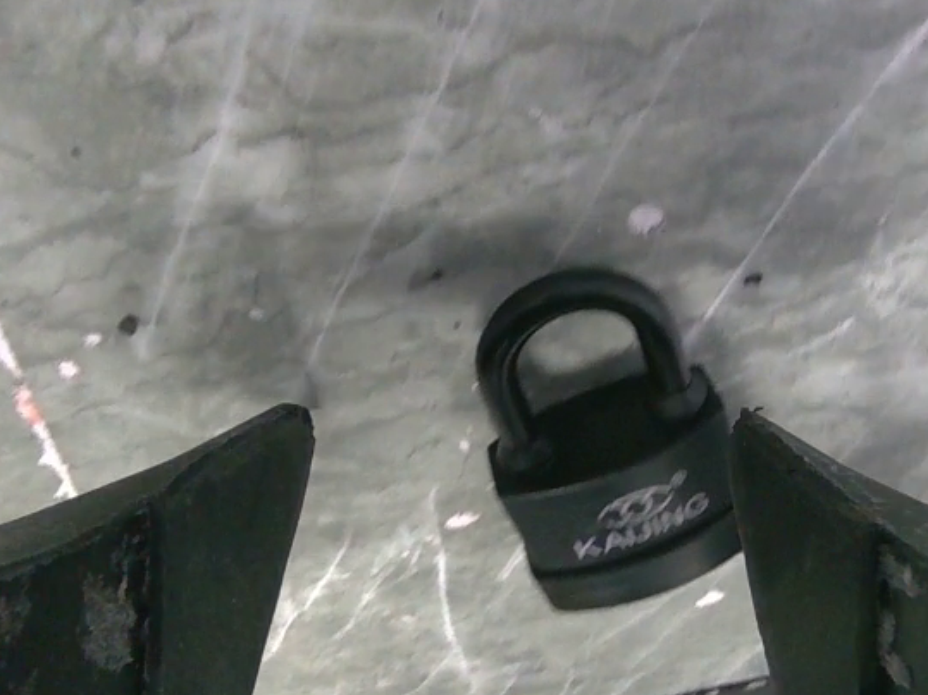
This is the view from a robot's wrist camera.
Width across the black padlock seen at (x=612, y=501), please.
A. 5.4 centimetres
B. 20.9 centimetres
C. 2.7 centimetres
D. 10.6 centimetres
A
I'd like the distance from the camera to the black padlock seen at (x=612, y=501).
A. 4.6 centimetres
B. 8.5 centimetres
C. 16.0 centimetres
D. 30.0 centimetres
C
